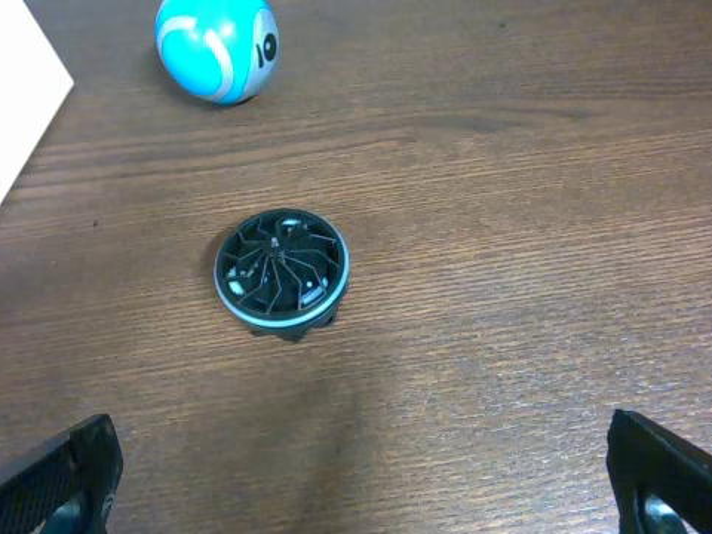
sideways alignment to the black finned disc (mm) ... 27 to the left
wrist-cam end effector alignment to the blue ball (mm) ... 62 to the left, 76 up
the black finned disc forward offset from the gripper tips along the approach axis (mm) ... 94
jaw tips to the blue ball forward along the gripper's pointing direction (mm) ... 170
